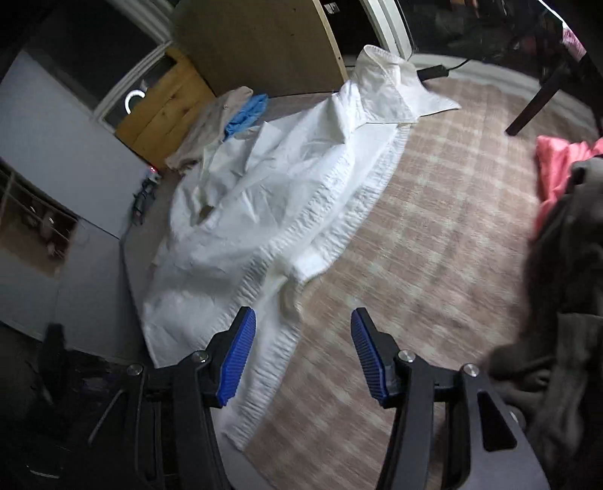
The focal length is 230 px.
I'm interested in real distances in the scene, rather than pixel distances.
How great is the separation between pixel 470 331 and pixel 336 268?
14.6cm

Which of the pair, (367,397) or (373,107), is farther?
(373,107)

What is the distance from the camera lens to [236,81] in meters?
0.511

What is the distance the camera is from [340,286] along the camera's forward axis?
0.226m

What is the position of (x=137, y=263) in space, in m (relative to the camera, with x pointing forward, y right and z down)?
(0.513, -0.442, 0.023)

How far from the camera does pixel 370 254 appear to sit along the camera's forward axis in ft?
0.737

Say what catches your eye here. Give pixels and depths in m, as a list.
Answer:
- bare checked cloth (433,234): 0.199 m

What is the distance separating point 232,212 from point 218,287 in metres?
0.095

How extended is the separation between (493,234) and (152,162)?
907 millimetres

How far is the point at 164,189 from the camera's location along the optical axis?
0.613 metres

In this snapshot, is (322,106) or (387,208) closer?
(387,208)

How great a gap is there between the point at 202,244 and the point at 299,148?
19.6 centimetres

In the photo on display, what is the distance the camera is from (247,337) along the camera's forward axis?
106 mm

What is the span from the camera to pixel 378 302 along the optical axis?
20.2 centimetres

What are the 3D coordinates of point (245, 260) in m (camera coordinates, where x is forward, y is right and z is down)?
(0.257, -0.063, 0.006)

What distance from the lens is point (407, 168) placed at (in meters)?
0.241

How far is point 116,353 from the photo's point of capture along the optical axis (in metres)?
0.647

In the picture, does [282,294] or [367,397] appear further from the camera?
[282,294]
